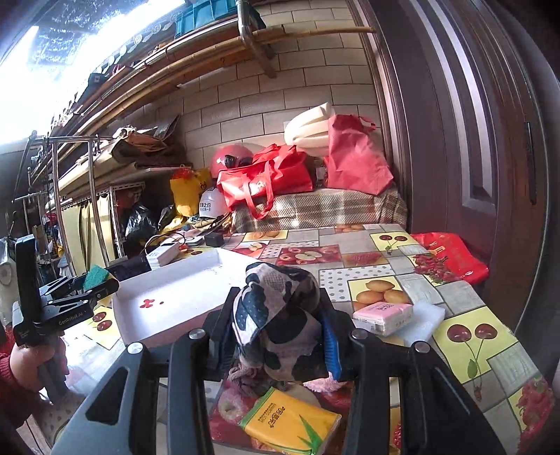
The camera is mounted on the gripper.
Depth estimate for the spot at (448,308), please.
A. 501 millimeters B. 245 millimeters
B
Camera-to-cow-print cloth @ (276,322) range?
A. 83 millimeters B. 55 millimeters
A
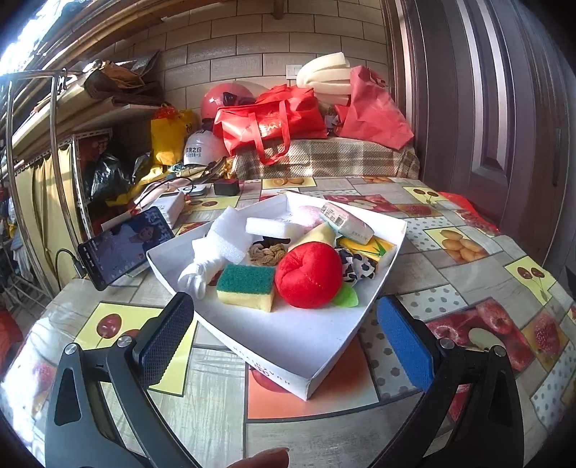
Depth estimate for the white cardboard tray @ (288,346), please.
A. 183 millimeters B. 391 millimeters
A
Camera-to-phone @ (124,247) range?
A. 149 millimeters B. 477 millimeters C. 266 millimeters
C
